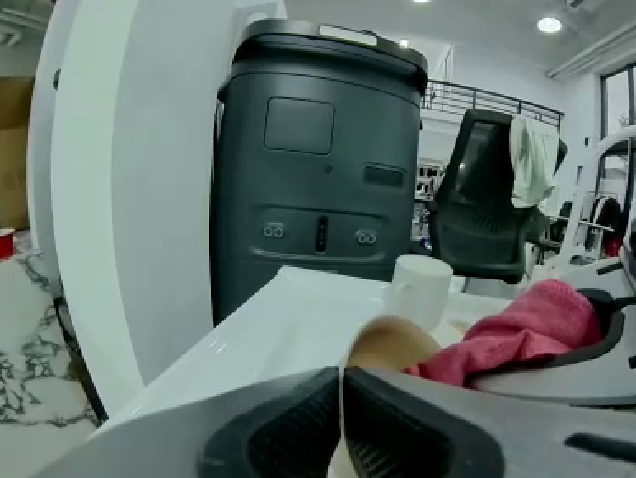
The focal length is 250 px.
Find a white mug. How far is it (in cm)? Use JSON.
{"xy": [419, 290], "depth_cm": 32.5}
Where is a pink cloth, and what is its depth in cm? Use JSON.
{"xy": [551, 320], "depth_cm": 11.2}
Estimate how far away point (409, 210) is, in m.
0.678
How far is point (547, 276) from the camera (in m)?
0.313
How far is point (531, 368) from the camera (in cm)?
10.3
